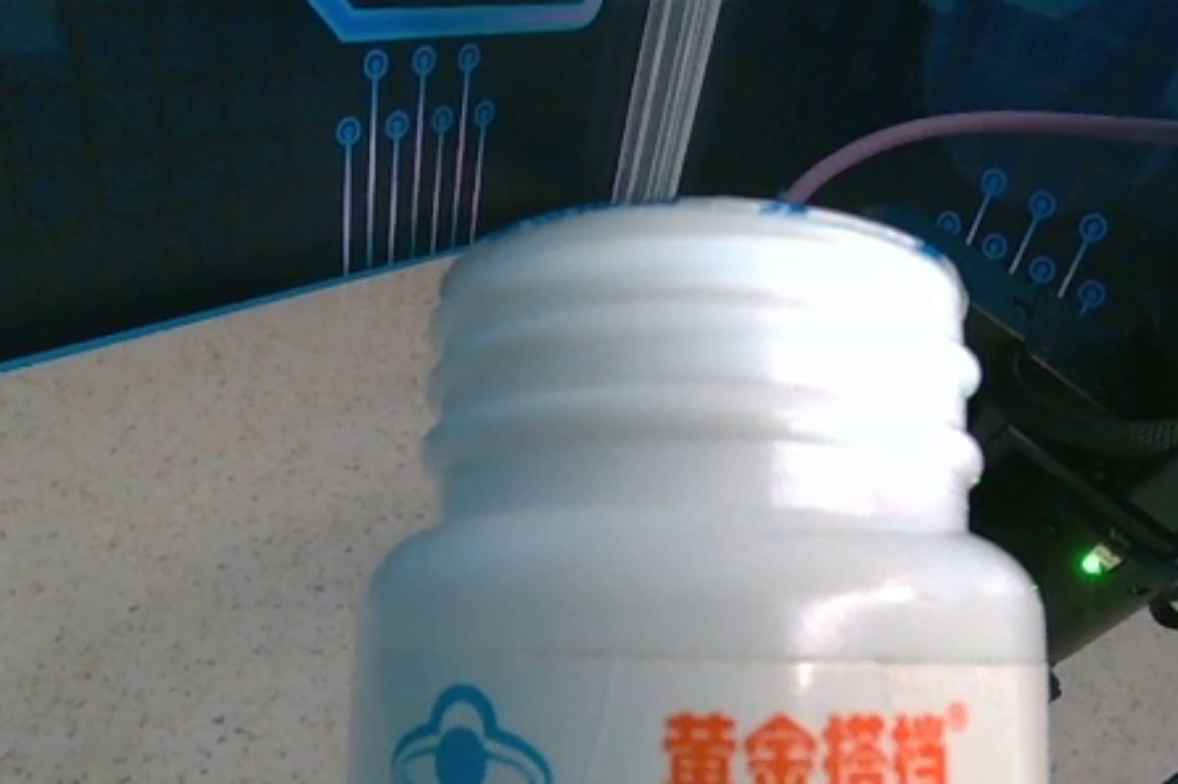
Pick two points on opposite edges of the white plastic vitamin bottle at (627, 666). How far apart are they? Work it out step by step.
Actual size ≈ 3.7 cm
Endpoints: (357, 666), (1041, 666)
Size in the image = 1041 - 357 = 684 px
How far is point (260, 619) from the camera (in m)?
0.421
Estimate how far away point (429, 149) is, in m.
0.686
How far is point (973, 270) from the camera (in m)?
0.262
